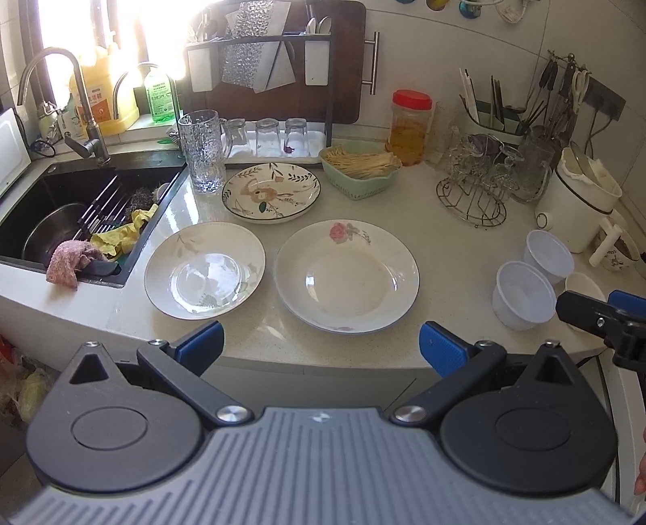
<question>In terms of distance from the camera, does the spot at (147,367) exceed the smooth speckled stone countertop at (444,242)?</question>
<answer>No</answer>
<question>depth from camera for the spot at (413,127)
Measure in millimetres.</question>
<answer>629 mm</answer>
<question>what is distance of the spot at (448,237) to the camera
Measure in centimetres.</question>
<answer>52.3 cm</answer>
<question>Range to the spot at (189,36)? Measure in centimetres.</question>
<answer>42.2 cm</answer>
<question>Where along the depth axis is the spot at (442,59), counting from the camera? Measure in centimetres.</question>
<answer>57.0 cm</answer>
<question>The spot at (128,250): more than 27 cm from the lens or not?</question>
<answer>Yes</answer>
